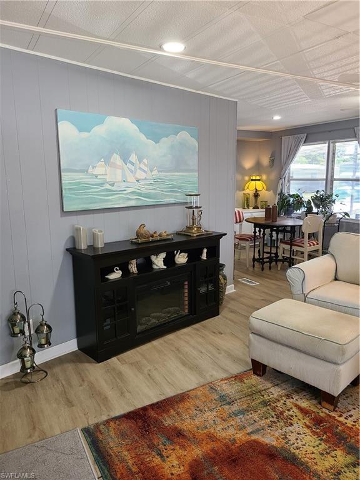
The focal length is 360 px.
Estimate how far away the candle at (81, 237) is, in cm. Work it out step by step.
Endpoints: (79, 225), (81, 250)
Actual span ≈ 19.8 cm
Span in pixels = √((81 − 79)² + (250 − 225)²) = 25 px
Distance = focal length × actual span / span in pixels = 360 × 19.8 / 25 = 285.1 cm
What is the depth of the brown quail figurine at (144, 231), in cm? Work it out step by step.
Endpoints: (143, 223), (143, 239)
Actual span ≈ 14.4 cm
Span in pixels = 239 − 223 = 16 px
Distance = focal length × actual span / span in pixels = 360 × 14.4 / 16 = 324.0 cm
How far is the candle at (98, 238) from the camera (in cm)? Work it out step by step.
Endpoints: (97, 228), (99, 248)
Actual span ≈ 16.2 cm
Span in pixels = √((99 − 97)² + (248 − 228)²) = 20 px
Distance = focal length × actual span / span in pixels = 360 × 16.2 / 20 = 291.6 cm
